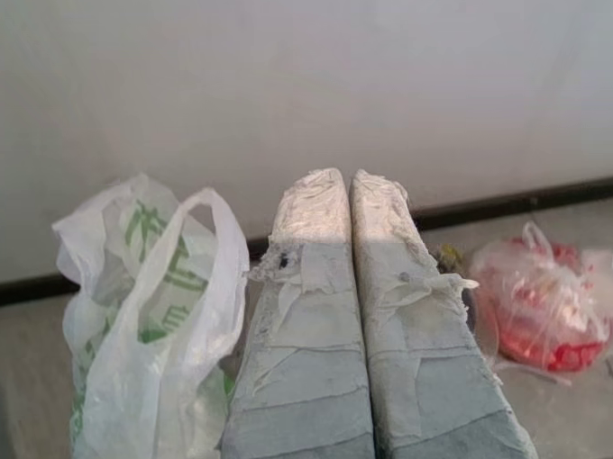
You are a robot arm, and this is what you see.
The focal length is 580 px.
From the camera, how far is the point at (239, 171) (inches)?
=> Depth: 28.3 in.
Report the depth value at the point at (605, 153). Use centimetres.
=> 83.6 cm from the camera.
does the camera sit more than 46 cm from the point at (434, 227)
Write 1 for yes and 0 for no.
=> 1
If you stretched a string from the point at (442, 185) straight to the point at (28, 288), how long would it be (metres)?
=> 0.605 m
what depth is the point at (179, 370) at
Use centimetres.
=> Maybe 47.7 cm.
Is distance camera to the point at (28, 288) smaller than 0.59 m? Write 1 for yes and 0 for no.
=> 0
